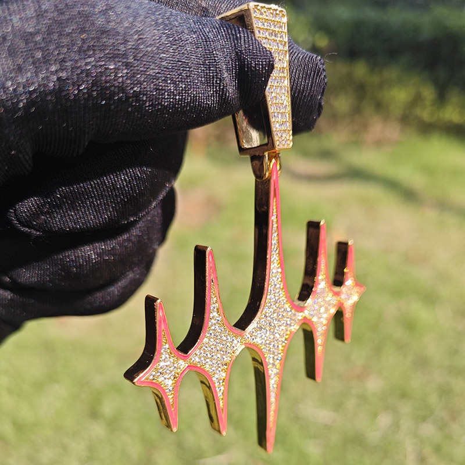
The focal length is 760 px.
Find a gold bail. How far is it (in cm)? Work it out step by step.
Pixel: (276, 100)
Edges: (265, 6), (265, 176)
Size in the image = 176 − 6 = 170 px
Real size ≈ 3.2 cm
Distance from the camera = focal length × real size / size in the image = 760 × 3.2 / 170 = 14.3 cm
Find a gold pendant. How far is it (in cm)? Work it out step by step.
Pixel: (267, 275)
Edges: (225, 432), (285, 13)
Size in the image = √((285 − 225)² + (432 − 13)²) = 423 px
Real size ≈ 8.5 cm
Distance from the camera = focal length × real size / size in the image = 760 × 8.5 / 423 = 15.3 cm
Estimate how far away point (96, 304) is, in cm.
15.9
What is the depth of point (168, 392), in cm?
14.1
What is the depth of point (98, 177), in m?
0.135
